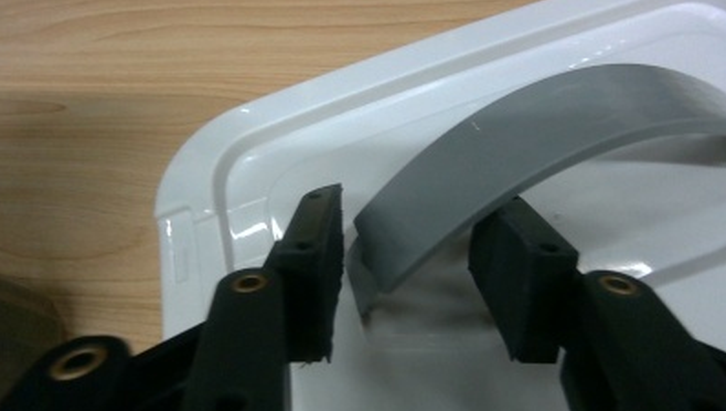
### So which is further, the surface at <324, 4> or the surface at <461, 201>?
For the surface at <324, 4> versus the surface at <461, 201>, the deeper object is the surface at <324, 4>.

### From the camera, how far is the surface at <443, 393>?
Along the camera's viewing axis, the surface at <443, 393> is 106 millimeters out.

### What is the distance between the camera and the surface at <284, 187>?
In camera coordinates, the surface at <284, 187> has a depth of 144 millimeters.

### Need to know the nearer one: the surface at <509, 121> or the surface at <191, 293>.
Between the surface at <509, 121> and the surface at <191, 293>, the one that comes first in depth is the surface at <509, 121>.

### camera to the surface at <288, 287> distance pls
The surface at <288, 287> sits 74 millimeters from the camera.

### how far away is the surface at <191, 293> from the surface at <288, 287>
A string stretched from the surface at <288, 287> to the surface at <191, 293> would measure 63 millimeters.

